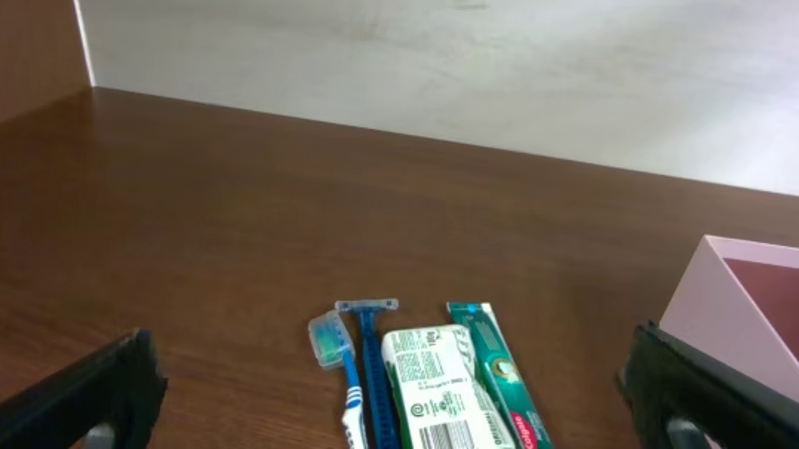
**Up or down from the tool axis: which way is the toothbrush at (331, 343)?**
Down.

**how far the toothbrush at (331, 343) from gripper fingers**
About 231 mm.

